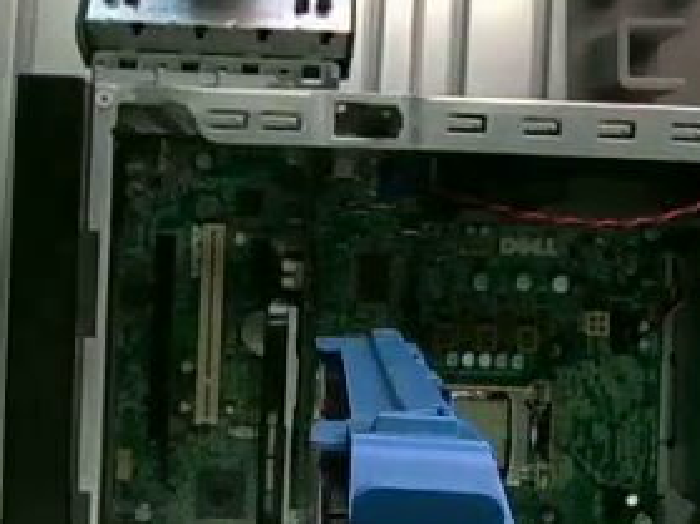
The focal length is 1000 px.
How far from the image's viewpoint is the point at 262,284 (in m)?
0.434

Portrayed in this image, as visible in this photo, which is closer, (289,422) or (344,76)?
(344,76)

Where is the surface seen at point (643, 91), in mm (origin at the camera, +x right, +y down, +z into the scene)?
(127, -74, 427)

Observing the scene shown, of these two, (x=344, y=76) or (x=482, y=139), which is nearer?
(x=482, y=139)

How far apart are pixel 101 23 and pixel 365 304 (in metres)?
0.179

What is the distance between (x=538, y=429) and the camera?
44.3 cm

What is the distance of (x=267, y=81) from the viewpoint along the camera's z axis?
327 millimetres

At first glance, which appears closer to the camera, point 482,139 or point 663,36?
point 482,139

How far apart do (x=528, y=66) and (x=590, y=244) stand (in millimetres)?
88

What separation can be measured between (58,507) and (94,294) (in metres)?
0.060

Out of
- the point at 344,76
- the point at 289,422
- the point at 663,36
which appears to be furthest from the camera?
the point at 663,36

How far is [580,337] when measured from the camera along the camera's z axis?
447 millimetres

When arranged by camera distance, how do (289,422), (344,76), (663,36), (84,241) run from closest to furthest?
(84,241) < (344,76) < (289,422) < (663,36)

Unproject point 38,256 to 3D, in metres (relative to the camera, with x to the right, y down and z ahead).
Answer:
(-0.087, -0.002, 0.277)

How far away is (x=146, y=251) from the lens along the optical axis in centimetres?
43.3

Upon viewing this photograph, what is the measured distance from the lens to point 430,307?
0.442 m

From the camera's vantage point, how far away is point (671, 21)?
0.422 metres

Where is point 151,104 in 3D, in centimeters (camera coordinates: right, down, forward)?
(-5.7, -4.6, 28.5)

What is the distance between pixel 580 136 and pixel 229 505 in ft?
0.787

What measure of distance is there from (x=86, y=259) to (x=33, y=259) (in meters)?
0.015

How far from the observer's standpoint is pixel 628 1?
17.90 inches

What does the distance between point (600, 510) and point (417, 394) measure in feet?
1.094

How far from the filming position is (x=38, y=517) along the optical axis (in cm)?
28.0
